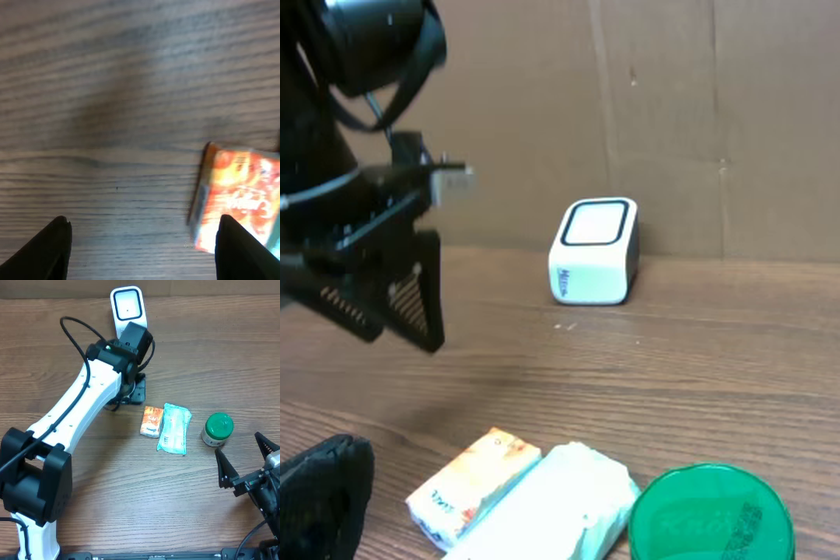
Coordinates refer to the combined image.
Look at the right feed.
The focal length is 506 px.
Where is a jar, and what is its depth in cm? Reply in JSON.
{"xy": [713, 514], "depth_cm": 20.5}
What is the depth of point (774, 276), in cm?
58.0
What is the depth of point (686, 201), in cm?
63.0
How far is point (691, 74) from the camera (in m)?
0.563
